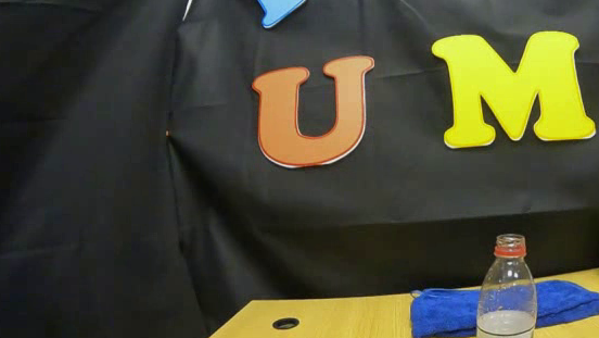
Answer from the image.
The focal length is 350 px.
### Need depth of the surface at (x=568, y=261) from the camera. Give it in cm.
Approx. 54.1 centimeters

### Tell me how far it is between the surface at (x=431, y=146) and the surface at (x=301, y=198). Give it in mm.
Approx. 296 millimeters

